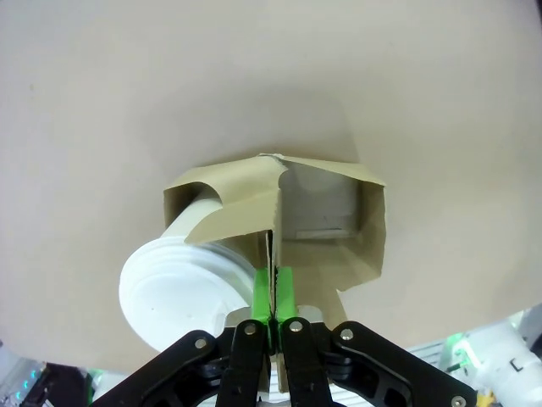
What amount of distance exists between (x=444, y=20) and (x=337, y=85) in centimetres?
15.5

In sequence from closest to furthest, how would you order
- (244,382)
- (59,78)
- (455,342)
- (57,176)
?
(244,382) < (59,78) < (57,176) < (455,342)

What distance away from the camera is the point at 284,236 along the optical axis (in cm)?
31.9

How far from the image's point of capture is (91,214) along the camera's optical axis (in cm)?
32.4

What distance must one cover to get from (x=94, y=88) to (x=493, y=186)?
0.485 m

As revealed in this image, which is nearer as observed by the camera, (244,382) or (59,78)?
(244,382)

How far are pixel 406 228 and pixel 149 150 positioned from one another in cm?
29.7

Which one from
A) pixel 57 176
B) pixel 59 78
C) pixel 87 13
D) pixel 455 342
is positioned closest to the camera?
pixel 87 13

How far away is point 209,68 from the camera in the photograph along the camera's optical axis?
0.278 m

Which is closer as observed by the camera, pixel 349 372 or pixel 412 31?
pixel 349 372

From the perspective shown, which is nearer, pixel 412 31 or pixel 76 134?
pixel 412 31

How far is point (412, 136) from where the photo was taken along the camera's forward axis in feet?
0.978

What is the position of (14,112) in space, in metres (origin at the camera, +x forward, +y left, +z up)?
(0.283, 0.331, 0.124)

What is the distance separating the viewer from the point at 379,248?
0.278 metres

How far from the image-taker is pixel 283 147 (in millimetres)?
303

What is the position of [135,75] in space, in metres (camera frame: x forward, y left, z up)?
(0.279, 0.142, 0.138)

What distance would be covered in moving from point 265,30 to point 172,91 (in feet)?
0.365

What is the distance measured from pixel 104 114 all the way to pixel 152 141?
0.066 meters

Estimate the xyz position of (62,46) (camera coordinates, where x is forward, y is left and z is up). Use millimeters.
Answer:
(263, 243, 188)

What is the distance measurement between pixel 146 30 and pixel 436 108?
0.318 m

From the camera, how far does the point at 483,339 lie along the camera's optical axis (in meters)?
0.499

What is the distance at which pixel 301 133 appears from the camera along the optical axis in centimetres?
29.8

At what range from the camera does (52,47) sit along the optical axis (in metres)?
0.262
